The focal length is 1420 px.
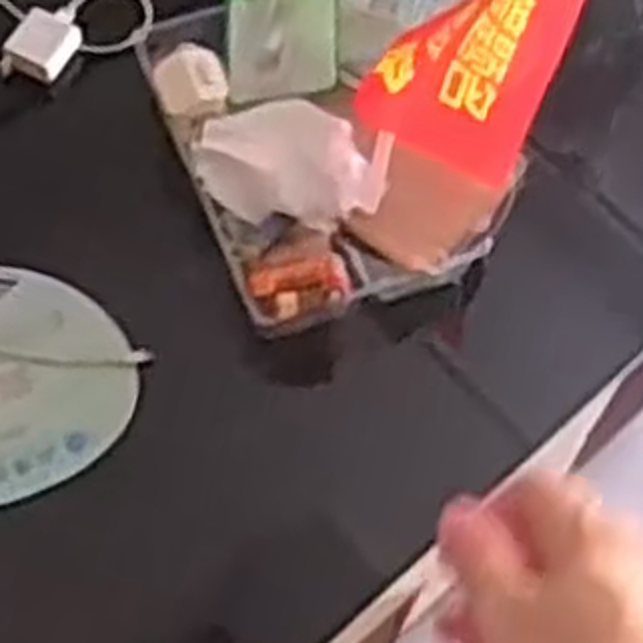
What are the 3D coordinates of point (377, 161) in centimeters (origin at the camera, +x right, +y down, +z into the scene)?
(4.6, -13.2, 116.6)

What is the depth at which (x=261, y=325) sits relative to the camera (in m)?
1.11

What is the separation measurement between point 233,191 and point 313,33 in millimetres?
154

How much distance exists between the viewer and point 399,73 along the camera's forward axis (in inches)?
45.03

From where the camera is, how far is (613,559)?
0.42 m

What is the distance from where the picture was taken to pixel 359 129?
46.68 inches

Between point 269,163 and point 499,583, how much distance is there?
0.74 m

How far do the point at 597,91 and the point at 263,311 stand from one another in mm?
574

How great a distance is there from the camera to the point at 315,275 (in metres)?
1.10

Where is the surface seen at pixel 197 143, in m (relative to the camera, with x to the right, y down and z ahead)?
(-0.103, -0.148, 1.166)

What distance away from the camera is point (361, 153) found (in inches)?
46.91

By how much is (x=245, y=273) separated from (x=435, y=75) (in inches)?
8.63

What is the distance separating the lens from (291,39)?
3.916ft

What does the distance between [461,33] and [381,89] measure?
0.11 m

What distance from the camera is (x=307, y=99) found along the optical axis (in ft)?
3.89

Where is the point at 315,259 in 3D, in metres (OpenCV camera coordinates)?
(-0.005, -0.049, 1.113)

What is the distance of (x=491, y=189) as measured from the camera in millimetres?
1160

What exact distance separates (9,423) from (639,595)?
2.502 feet
